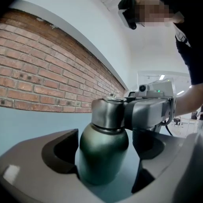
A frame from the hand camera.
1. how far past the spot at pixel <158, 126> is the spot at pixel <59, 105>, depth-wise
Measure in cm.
32.9 cm
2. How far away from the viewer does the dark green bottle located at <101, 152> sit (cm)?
7.5 cm
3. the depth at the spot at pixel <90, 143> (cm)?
8.3 cm
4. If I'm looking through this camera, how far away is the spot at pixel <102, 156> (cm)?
7.4 cm
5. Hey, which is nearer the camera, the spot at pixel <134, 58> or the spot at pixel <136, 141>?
The spot at pixel <136, 141>
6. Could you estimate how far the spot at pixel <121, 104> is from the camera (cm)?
8.0 cm
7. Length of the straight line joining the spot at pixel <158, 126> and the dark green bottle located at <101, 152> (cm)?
12.8 cm
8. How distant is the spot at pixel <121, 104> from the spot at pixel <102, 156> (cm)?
8.6 cm
